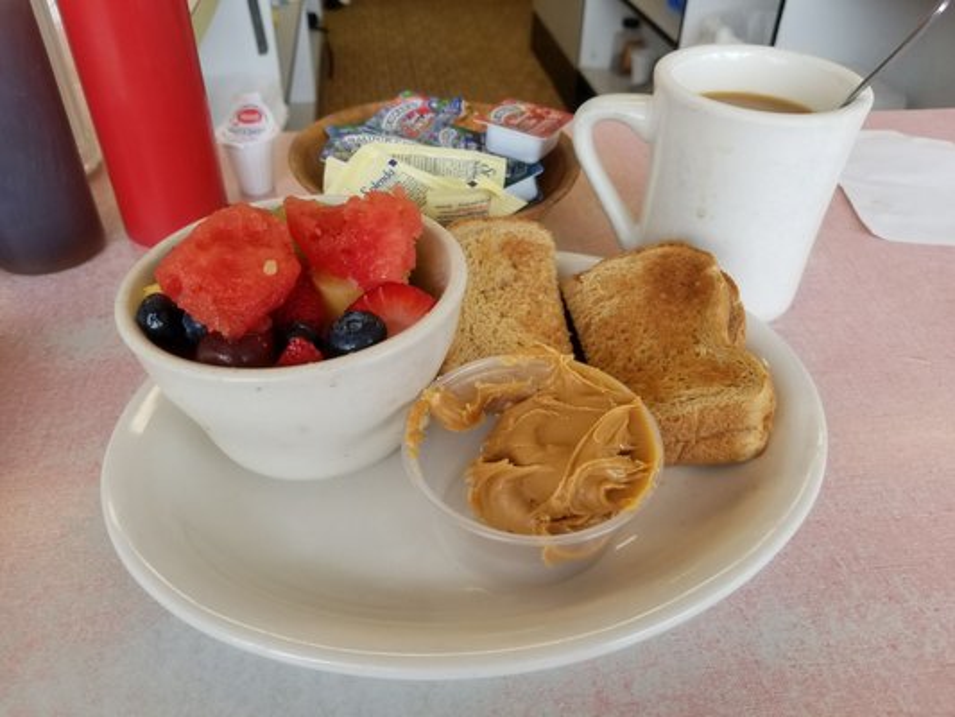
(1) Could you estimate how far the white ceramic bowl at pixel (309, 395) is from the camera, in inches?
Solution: Approx. 12.5 inches
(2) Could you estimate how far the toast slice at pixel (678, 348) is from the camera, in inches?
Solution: Approx. 15.6 inches
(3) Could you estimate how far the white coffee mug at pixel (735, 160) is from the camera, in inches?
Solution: Approx. 15.8 inches
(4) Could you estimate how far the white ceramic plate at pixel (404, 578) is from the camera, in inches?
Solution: Approx. 13.1 inches
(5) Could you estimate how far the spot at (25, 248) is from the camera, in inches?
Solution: Approx. 18.8 inches
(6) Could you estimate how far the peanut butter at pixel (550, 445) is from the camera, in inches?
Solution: Approx. 13.3 inches
